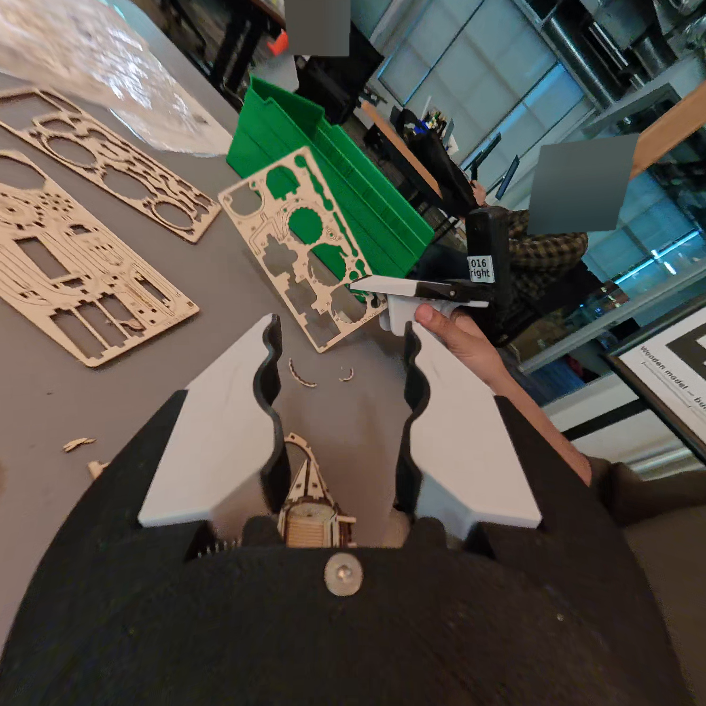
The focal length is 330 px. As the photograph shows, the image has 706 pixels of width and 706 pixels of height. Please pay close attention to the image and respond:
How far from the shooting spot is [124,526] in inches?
2.35

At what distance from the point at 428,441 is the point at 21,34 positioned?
1.698 feet

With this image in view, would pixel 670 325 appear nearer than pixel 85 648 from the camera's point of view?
No

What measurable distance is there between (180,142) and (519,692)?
0.505 m

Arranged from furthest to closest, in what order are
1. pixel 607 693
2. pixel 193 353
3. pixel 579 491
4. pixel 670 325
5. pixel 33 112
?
1. pixel 670 325
2. pixel 33 112
3. pixel 193 353
4. pixel 579 491
5. pixel 607 693

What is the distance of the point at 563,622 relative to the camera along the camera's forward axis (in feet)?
0.151

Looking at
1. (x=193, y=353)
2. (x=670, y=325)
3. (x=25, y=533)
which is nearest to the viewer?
(x=25, y=533)

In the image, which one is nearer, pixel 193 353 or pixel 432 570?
pixel 432 570

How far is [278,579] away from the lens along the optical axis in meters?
0.049

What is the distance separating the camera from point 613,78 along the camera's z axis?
4.431 m

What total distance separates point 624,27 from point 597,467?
213.41 inches

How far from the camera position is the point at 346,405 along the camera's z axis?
315 millimetres

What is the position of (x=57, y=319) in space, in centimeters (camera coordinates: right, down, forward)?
(-17.2, -2.0, 18.8)

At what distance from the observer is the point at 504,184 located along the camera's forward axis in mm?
2642

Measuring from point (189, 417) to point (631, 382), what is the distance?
81.0 centimetres

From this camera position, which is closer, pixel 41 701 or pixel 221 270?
pixel 41 701

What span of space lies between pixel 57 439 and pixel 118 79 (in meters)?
0.434

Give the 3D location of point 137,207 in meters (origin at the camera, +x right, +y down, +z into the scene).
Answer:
(-0.184, -0.125, 0.276)

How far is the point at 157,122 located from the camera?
37.4 centimetres

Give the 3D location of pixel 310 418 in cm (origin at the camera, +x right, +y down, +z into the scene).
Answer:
(-3.6, 5.5, 27.5)

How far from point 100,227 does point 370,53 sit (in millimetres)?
3203

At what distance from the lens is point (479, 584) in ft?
0.163

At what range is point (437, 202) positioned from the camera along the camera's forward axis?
1499 millimetres
